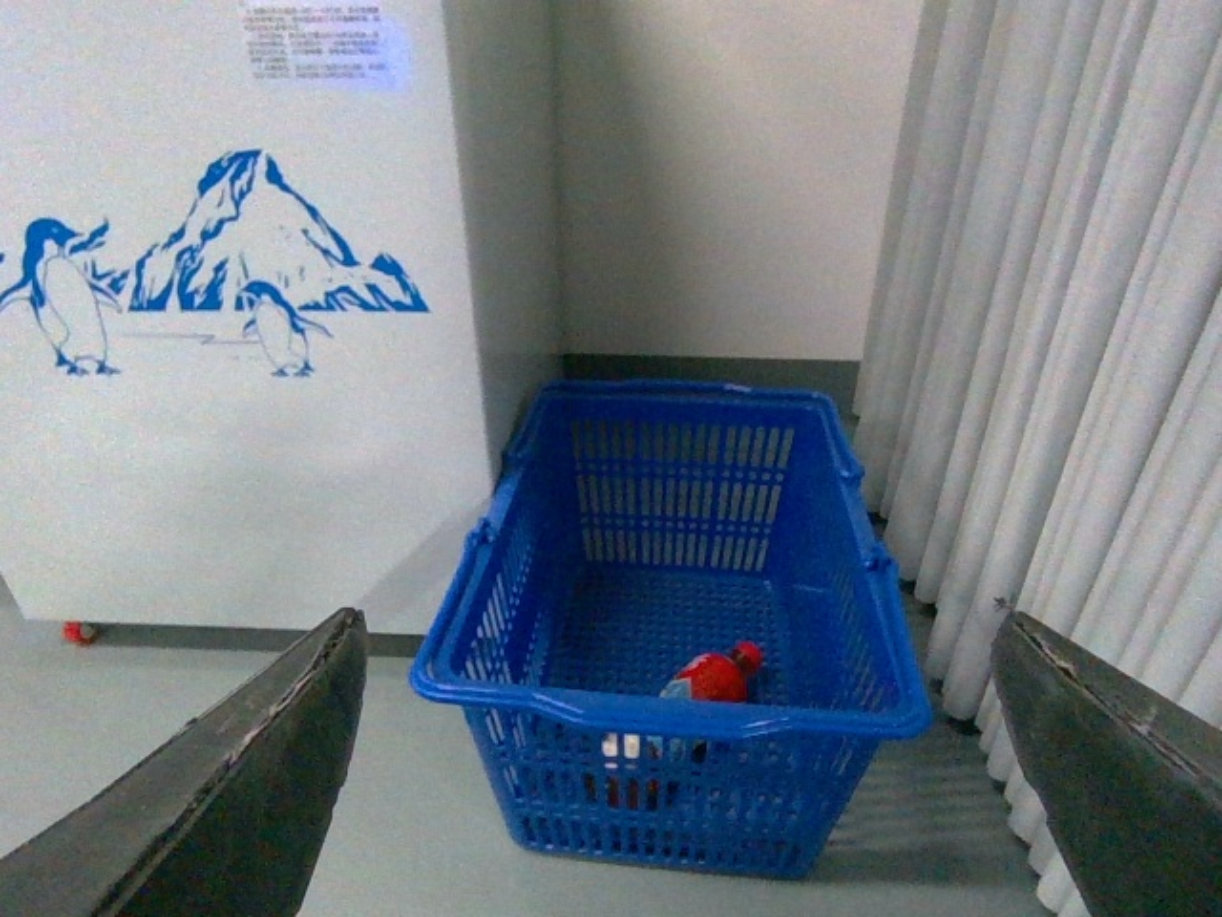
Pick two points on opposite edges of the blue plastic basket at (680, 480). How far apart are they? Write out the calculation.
Actual size ≈ 34.3 cm
Edges: (442, 605), (912, 644)
Apparent size = √((912 − 442)² + (644 − 605)²) = 472 px
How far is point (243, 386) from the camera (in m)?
0.642
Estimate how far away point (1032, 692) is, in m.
0.091
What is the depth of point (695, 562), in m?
0.968
